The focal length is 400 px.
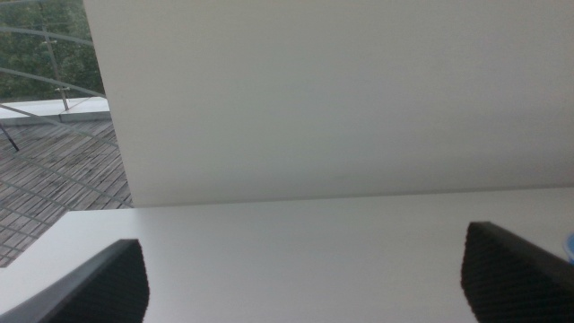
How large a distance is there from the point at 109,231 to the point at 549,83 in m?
0.662

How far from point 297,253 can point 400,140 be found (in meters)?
0.260

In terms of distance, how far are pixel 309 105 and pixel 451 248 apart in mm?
280

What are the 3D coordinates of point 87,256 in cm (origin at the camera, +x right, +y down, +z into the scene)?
(-25.8, 11.7, 51.7)

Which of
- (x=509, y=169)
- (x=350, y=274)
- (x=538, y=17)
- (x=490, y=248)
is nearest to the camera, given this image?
(x=490, y=248)

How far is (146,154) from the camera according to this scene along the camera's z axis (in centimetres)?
64.4

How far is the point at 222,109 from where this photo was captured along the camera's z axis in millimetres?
613

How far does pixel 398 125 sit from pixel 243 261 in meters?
0.314

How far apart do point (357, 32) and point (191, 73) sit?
243 millimetres

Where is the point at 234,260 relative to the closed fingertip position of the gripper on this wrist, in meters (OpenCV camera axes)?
(-0.071, 0.087, 0.364)

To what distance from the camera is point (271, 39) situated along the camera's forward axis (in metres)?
0.569

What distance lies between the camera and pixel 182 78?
59.4 cm

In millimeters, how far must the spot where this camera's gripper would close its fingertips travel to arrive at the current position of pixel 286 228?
425

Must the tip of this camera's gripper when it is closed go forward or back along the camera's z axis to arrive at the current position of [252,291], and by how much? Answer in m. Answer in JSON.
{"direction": "forward", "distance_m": 0.312}

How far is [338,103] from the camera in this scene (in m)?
0.607

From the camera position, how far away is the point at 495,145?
0.631 meters

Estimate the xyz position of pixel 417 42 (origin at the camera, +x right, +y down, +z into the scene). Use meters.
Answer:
(0.176, -0.169, 0.569)

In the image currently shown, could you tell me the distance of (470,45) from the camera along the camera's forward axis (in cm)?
56.9

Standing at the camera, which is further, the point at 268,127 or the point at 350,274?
the point at 268,127

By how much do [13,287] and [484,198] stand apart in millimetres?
609

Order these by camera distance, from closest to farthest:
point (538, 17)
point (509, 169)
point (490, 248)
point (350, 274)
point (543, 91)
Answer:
point (490, 248) → point (350, 274) → point (538, 17) → point (543, 91) → point (509, 169)

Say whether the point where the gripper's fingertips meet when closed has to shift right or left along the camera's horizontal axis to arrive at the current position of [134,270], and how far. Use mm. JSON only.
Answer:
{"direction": "left", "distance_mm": 47}

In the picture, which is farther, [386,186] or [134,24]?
[386,186]

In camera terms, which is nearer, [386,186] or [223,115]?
[223,115]

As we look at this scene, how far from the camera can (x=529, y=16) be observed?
0.552 meters

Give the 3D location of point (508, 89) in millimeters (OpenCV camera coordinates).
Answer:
(315, -108, 594)

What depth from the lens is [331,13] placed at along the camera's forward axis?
0.555 meters
